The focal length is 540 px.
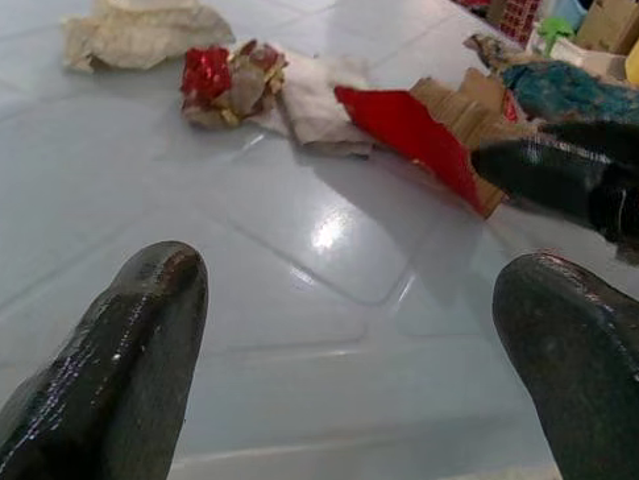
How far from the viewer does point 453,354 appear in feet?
0.610

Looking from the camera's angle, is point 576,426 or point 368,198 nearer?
point 576,426

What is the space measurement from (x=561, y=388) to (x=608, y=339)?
0.015 meters

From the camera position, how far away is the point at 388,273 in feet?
0.710

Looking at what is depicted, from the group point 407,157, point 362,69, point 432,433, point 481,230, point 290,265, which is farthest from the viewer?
point 362,69

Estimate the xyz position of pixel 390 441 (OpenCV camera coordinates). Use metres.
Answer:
(0.021, 0.060, 0.163)

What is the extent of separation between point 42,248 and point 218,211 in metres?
0.070

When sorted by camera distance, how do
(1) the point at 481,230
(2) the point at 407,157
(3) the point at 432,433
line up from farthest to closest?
(2) the point at 407,157
(1) the point at 481,230
(3) the point at 432,433

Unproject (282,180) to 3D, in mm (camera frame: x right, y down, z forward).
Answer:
(-18, -29, 263)

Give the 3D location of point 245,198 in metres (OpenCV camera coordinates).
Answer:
(-0.034, -0.019, 0.245)

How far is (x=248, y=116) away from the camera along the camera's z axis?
0.311 m

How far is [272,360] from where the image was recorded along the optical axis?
172mm

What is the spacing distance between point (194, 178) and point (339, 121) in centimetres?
10.1

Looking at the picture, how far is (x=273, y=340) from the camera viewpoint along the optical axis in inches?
7.03

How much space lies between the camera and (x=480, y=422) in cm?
17.1

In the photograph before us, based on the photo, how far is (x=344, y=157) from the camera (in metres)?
0.290

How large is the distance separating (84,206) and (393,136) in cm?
16.6

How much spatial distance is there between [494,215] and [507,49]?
0.175 metres

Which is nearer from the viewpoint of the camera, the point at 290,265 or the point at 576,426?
the point at 576,426

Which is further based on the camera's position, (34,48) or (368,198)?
(34,48)

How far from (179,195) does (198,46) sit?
0.592ft

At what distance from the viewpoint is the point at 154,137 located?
277 mm

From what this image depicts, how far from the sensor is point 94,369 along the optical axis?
63mm
